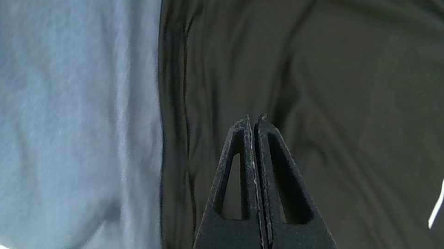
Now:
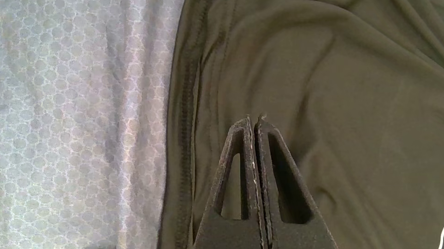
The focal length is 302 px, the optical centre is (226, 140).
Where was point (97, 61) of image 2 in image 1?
[94, 40]
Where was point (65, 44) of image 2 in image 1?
[66, 28]
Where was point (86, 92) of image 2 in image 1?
[88, 67]
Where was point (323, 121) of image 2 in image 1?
[308, 80]
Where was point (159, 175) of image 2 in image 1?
[156, 135]
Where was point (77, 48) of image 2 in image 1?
[76, 30]
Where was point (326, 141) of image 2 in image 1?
[311, 98]
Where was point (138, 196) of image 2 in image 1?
[135, 150]
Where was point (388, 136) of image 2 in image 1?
[379, 91]
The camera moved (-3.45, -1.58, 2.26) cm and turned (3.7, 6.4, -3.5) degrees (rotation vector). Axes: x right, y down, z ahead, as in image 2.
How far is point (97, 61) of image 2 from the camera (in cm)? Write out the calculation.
Match in image 1: (94, 40)
Lens distortion: small
Without the rotation = (94, 40) rotated by (-3.7, -6.4, 3.5) degrees = (61, 47)
Shift in x = 61 - 97 = -36 px
Pixels from centre = 61 - 226 = -165 px
Depth = (focal length · move right - pixels from centre · move ahead) / shift = (302 · (-3.45) - (-165) · 2.26) / (-36) = (-1041.9 - (-372.9)) / (-36) = -669 / (-36) = 18.6 cm
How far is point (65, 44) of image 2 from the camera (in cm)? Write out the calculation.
Match in image 1: (66, 28)
Lens distortion: small
Without the rotation = (66, 28) rotated by (-3.7, -6.4, 3.5) degrees = (31, 32)
Shift in x = 31 - 65 = -34 px
Pixels from centre = 31 - 226 = -195 px
Depth = (focal length · move right - pixels from centre · move ahead) / shift = (302 · (-3.45) - (-195) · 2.26) / (-34) = (-1041.9 - (-440.7)) / (-34) = -601.2 / (-34) = 17.7 cm
